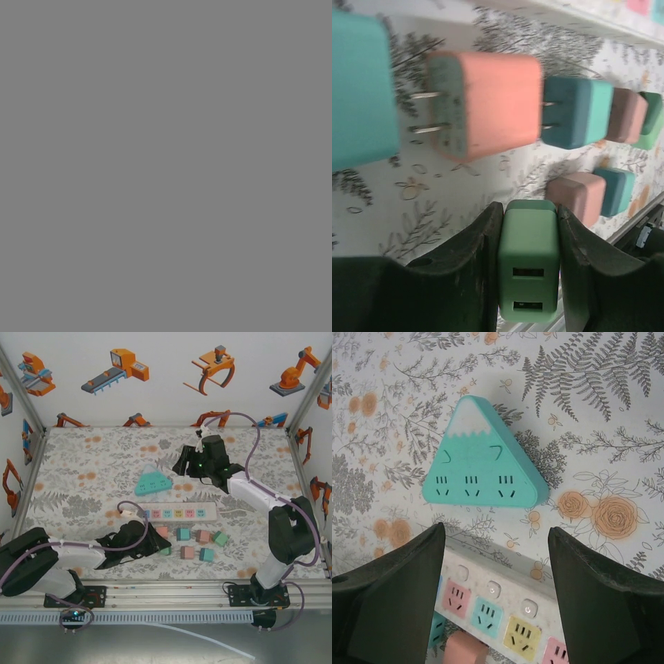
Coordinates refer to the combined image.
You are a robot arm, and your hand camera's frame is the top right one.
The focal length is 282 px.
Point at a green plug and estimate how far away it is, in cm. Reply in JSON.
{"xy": [527, 280], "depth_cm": 11.1}
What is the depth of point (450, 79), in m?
0.102
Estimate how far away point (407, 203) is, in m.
0.122
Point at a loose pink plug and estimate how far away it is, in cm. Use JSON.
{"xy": [490, 104], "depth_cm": 10.7}
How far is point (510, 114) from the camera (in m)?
0.116
